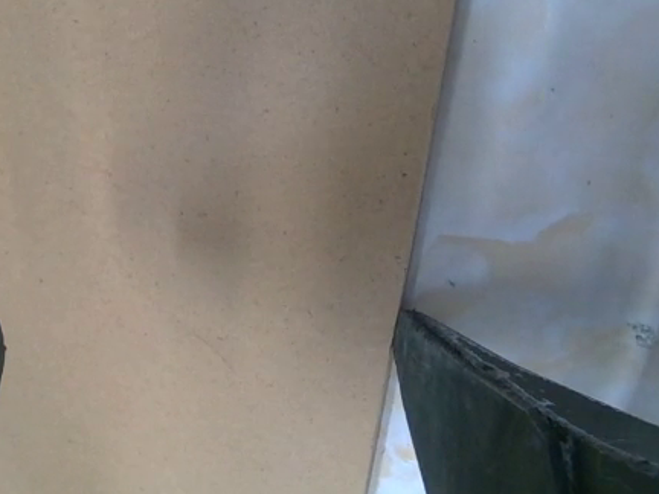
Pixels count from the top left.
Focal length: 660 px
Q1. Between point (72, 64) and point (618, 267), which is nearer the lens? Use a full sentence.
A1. Between point (618, 267) and point (72, 64), the lens is nearest to point (618, 267).

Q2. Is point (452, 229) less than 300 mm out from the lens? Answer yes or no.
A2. Yes.

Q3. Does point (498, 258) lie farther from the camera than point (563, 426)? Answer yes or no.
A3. Yes.

